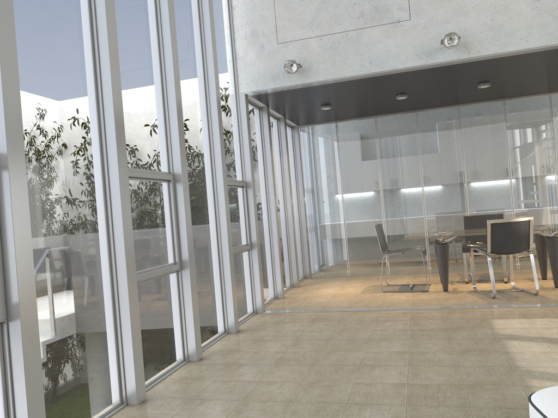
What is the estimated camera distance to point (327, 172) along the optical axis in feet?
27.5

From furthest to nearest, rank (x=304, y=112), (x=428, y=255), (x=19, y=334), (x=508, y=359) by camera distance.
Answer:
(x=428, y=255) → (x=304, y=112) → (x=508, y=359) → (x=19, y=334)

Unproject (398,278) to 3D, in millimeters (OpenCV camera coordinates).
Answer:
(1896, 1110, 7660)

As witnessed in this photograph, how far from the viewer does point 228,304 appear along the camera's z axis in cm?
501

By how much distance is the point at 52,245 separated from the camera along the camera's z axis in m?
2.76

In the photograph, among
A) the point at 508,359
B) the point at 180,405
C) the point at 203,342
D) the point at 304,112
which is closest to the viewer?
the point at 180,405

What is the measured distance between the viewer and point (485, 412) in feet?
8.86

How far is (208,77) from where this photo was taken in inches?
198

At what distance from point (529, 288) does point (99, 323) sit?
17.1ft

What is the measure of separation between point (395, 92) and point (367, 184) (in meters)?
2.05

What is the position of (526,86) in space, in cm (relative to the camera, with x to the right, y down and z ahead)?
(348, -173, 680)

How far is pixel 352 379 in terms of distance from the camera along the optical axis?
3385 millimetres

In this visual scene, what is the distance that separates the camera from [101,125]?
326cm

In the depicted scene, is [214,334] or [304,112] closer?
[214,334]

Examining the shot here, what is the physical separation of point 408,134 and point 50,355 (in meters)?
6.65

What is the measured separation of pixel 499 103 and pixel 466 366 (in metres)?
5.44

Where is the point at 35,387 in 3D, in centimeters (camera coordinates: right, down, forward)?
(-122, 89, 242)

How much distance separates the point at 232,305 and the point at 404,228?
4.06m

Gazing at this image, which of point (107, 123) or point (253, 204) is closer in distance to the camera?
point (107, 123)

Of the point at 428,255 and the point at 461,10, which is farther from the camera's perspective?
the point at 428,255

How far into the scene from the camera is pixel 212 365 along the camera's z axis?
3.97 meters

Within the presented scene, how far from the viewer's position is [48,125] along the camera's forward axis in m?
2.81

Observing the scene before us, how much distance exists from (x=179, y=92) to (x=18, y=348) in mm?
2528
